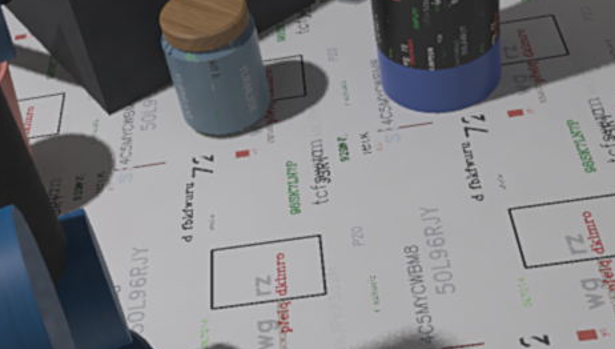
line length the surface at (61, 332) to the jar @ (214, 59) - 15.9in
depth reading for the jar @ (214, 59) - 29.0in
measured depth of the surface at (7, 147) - 18.0in
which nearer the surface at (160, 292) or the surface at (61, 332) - the surface at (61, 332)
